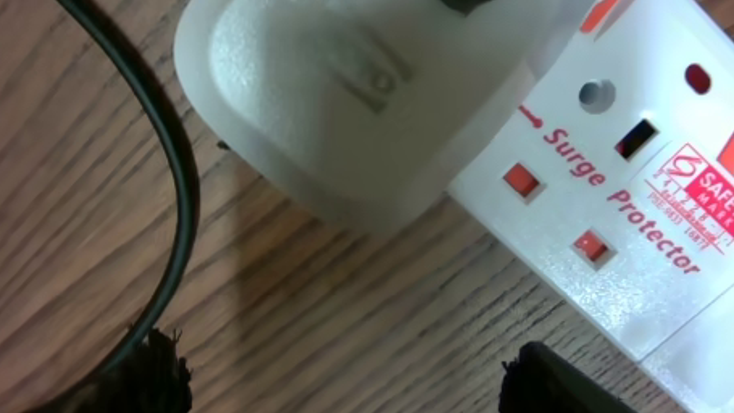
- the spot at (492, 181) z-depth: 11.2 cm
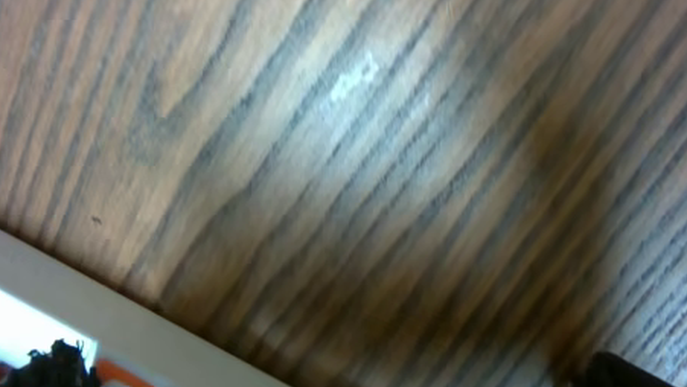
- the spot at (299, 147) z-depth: 10.2 cm
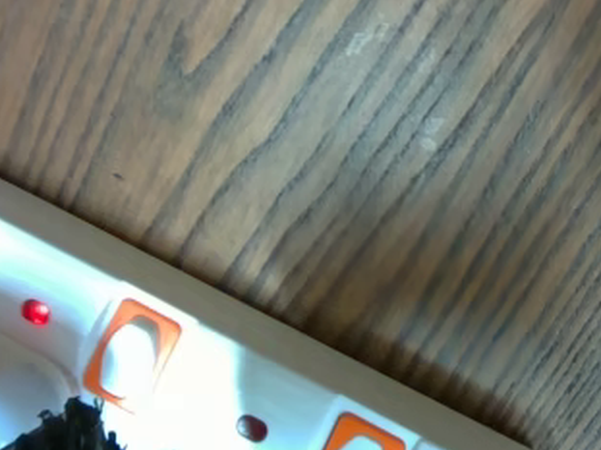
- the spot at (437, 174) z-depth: 13.5 cm
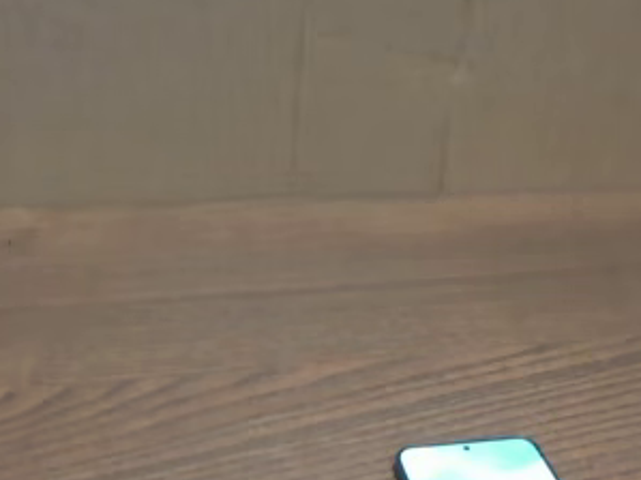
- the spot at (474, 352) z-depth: 44.2 cm
